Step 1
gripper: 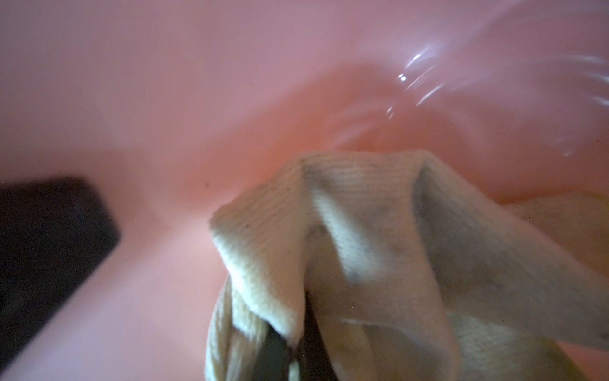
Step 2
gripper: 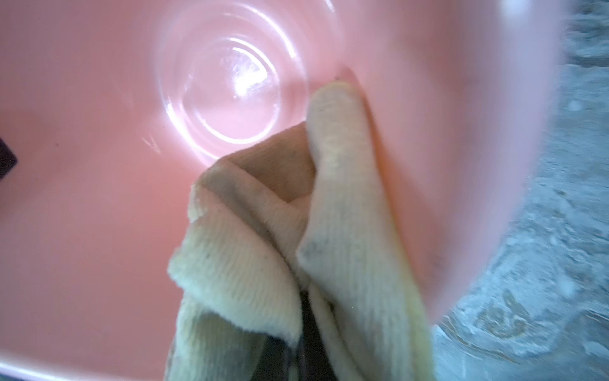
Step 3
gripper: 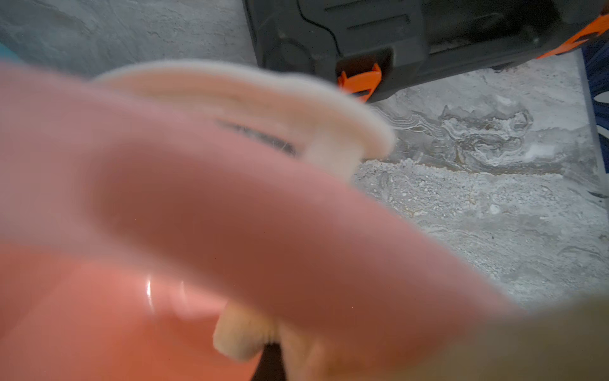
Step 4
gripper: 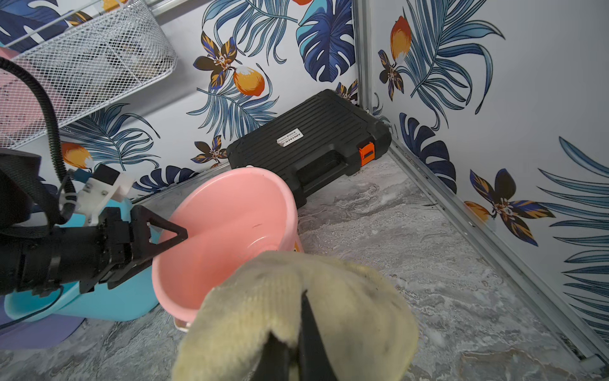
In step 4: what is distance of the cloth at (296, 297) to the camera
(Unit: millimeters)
80 mm

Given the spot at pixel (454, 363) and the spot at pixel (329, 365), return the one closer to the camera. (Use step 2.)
the spot at pixel (329, 365)

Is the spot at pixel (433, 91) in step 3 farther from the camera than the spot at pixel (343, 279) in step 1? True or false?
true

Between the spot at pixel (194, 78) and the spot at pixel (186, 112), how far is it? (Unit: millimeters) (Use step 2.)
22 mm

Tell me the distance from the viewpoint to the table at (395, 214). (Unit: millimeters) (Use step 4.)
433 mm

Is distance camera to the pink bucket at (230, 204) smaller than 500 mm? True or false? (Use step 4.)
true

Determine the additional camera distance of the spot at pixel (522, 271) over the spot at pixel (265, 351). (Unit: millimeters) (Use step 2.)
160 mm

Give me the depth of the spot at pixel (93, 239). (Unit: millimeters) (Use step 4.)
251 mm

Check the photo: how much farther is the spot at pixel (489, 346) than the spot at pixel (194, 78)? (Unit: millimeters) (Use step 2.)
96 mm

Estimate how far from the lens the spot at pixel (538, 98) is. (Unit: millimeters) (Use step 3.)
235 mm

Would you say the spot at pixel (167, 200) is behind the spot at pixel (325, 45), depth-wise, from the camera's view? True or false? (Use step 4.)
true

